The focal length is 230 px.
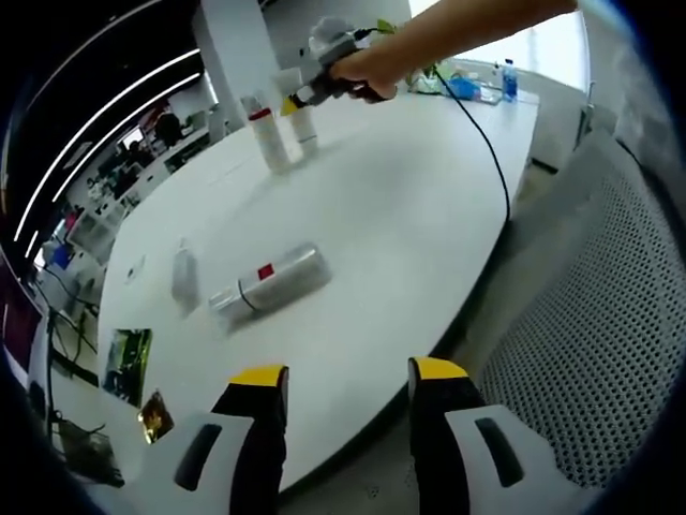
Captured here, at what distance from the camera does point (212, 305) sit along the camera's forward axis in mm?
193

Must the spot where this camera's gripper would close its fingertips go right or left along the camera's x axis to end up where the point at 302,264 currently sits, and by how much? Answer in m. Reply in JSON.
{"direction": "left", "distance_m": 0.037}

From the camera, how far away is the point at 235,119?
222.4cm

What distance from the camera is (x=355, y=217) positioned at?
0.874 feet

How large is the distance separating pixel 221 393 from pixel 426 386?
7.02 inches

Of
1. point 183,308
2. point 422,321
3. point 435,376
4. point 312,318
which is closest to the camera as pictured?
point 435,376

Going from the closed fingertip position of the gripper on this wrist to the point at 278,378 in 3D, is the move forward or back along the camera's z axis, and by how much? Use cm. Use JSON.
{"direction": "back", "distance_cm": 3.6}

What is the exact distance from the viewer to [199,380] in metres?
0.17

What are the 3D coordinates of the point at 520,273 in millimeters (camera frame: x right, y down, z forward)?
(166, 15, 172)

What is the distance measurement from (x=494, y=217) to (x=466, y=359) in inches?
6.63

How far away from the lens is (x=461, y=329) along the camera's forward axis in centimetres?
16.3

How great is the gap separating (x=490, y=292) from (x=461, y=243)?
0.196 feet

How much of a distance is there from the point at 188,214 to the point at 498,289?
1.801 ft

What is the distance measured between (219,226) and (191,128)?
403.2 cm

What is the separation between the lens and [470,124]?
1.385 ft

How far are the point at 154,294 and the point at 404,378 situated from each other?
14.31 inches

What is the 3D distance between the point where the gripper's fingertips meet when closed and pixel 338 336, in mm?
53

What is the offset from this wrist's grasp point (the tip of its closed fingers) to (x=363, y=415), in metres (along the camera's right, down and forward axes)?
(0.014, 0.060, 0.007)

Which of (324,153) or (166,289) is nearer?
(166,289)

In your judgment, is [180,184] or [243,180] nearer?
[243,180]

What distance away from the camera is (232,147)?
2.253 ft

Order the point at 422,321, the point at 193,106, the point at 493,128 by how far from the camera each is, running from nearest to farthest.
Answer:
1. the point at 422,321
2. the point at 493,128
3. the point at 193,106

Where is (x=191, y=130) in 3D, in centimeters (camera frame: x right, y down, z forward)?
(-260.1, -211.8, 269.6)

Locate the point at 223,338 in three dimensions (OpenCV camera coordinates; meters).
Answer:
(-0.123, 0.081, 0.193)

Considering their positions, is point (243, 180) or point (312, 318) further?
point (243, 180)

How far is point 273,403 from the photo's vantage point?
0.235ft

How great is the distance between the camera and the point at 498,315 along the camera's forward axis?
15.7 centimetres
